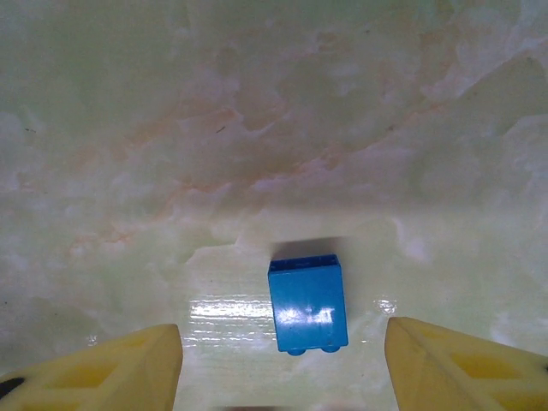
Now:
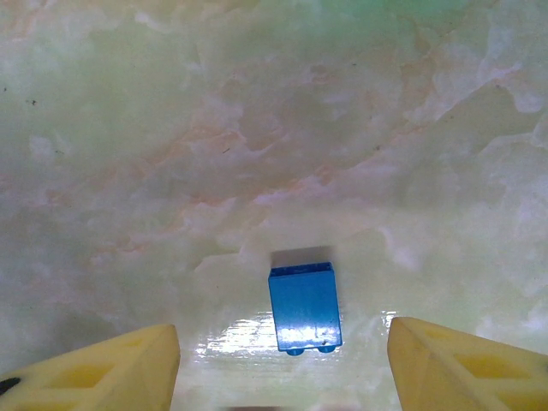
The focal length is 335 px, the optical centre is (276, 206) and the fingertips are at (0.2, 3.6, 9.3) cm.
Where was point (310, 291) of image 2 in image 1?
[313, 287]
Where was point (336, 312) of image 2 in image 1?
[341, 309]
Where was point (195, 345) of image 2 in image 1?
[188, 342]
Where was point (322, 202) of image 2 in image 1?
[328, 189]
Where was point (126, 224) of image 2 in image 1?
[108, 212]
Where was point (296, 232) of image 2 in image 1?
[298, 222]
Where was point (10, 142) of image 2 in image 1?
out of view
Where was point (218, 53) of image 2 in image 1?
[211, 16]
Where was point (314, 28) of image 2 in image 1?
out of view
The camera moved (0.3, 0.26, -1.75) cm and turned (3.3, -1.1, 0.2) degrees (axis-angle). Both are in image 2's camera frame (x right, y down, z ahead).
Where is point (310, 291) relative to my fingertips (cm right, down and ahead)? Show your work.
Same point in image 1: (313, 287)
Lens distortion: small
With the camera's turn undone = (313, 287) rotated by (-3.3, 1.1, -0.2) degrees = (320, 308)
Parallax in y = 308 - 291 = 17 px
Pixels from centre = 308 - 206 = 102 px
Depth = (focal length * move down - pixels from centre * move ahead) / parallax = (335 * 0.26 - 102 * (-1.75)) / 17 = (87.1 - (-178.5)) / 17 = 265.6 / 17 = 15.6 cm
Right of the camera = (x - centre x) * depth / focal length = (310 - 276) * 15.6 / 335 = 1.6 cm
Down from the camera = (y - centre y) * depth / focal length = (291 - 206) * 15.6 / 335 = 4.0 cm
From the fingertips = (right, down, depth) - fingertips = (1.6, 4.0, 15.6) - (0.2, 3.6, 9.3) = (1.4, 0.4, 6.3) cm
Would closing now pinch that exact spot? no
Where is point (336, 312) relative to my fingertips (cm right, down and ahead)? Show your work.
Same point in image 1: (341, 309)
Lens distortion: small
With the camera's turn undone = (341, 309) rotated by (-3.3, 1.1, -0.2) degrees = (349, 331)
Parallax in y = 331 - 312 = 19 px
Pixels from centre = 331 - 206 = 125 px
Depth = (focal length * move down - pixels from centre * move ahead) / parallax = (335 * 0.26 - 125 * (-1.75)) / 19 = (87.1 - (-218.75)) / 19 = 305.85 / 19 = 16.1 cm
Right of the camera = (x - centre x) * depth / focal length = (336 - 276) * 16.1 / 335 = 2.9 cm
Down from the camera = (y - centre y) * depth / focal length = (312 - 206) * 16.1 / 335 = 5.1 cm
From the fingertips = (right, down, depth) - fingertips = (2.9, 5.1, 16.1) - (0.2, 3.6, 9.3) = (2.7, 1.5, 6.8) cm
Would closing now pinch that exact spot? no
